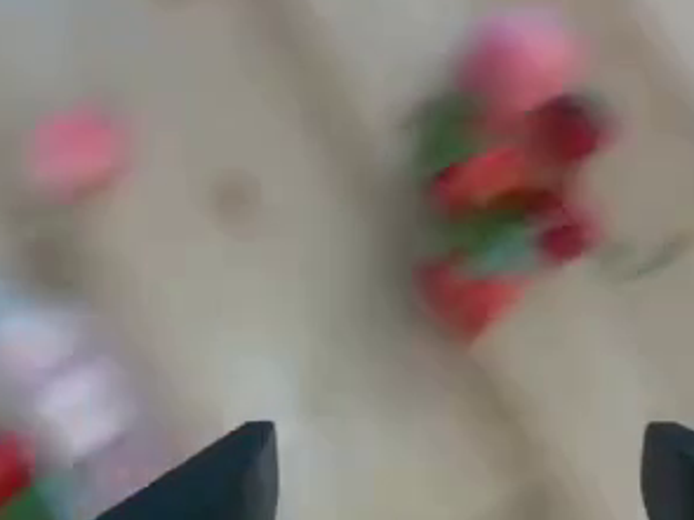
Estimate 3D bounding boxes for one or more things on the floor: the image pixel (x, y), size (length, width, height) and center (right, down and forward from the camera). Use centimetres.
dark red berry: [565, 243], [1.4, 1.0, 1.9], [6.7, -0.5, 23.8] cm
pink round toy: [76, 154], [3.4, 2.7, 2.0], [-9.0, -3.6, 25.5] cm
pink round toy: [514, 62], [3.8, 3.4, 1.8], [5.5, -6.4, 24.3] cm

